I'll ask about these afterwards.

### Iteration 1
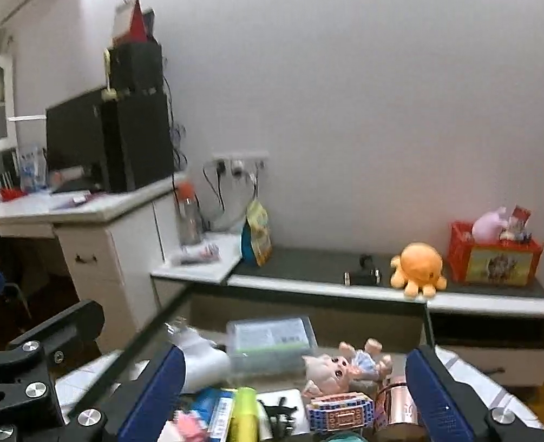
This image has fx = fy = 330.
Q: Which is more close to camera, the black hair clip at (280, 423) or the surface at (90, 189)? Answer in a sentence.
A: That's the black hair clip at (280, 423).
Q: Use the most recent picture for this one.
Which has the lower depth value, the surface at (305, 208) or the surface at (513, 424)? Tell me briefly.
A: Closer: the surface at (513, 424)
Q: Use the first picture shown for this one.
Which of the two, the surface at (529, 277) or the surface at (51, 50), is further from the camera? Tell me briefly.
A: Probably the surface at (51, 50).

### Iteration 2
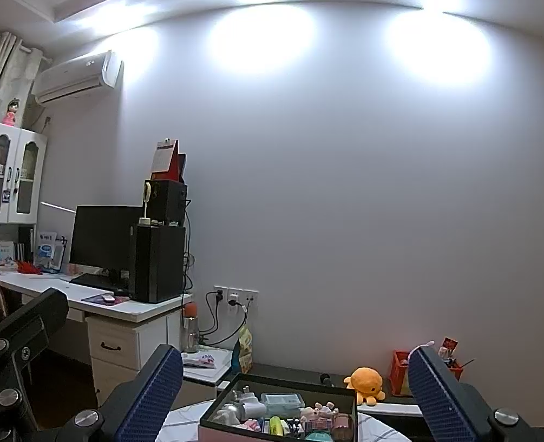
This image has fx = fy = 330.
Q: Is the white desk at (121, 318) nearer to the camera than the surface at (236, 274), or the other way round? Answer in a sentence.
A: I'd say the white desk at (121, 318).
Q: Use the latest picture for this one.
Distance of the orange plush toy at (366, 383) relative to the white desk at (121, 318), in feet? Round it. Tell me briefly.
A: Around 4 feet, point to point.
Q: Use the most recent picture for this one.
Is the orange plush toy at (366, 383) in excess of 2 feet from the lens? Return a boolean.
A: true

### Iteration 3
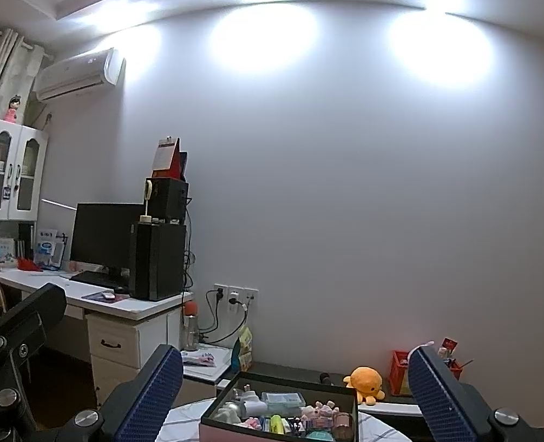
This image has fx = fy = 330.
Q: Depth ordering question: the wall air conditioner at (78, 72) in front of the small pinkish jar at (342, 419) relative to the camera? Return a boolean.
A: false
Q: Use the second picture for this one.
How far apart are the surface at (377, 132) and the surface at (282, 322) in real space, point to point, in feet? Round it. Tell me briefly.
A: ~4 feet
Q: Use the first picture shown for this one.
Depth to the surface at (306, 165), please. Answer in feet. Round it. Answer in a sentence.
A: Its depth is about 4 feet.
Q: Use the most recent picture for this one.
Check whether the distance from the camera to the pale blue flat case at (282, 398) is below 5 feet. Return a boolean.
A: true
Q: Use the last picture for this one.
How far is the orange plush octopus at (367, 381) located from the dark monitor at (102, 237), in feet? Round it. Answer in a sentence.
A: I get 5 feet.
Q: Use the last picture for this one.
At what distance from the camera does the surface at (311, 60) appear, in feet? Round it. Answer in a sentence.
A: It's about 6 feet away.
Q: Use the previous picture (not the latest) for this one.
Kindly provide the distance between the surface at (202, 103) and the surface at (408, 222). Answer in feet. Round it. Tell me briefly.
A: Roughly 4 feet in a straight line.
